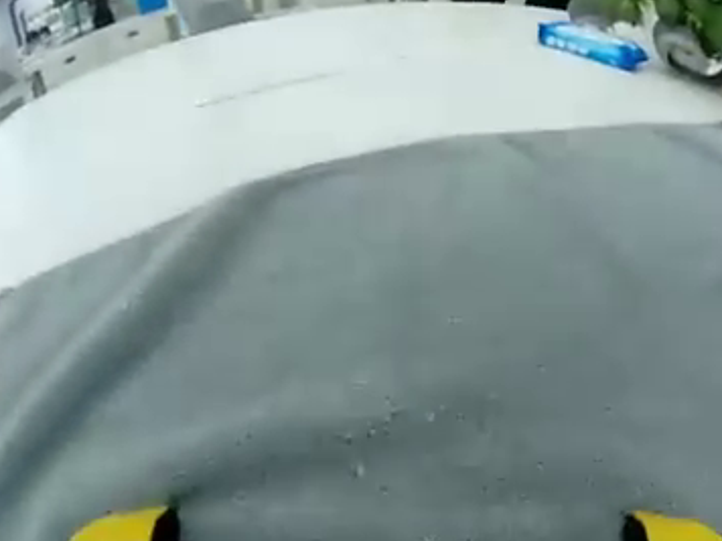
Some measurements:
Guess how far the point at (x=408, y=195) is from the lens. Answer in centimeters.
Its depth is about 23.1 cm.
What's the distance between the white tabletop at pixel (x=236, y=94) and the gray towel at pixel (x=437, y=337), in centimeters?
About 36.4 cm.
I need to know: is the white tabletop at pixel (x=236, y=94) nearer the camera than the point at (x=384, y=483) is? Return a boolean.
false
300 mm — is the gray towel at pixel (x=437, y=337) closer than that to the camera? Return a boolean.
true
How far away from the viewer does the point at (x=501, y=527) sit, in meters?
Looks like 0.101 m.
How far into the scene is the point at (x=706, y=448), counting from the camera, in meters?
It's about 0.109 m away.
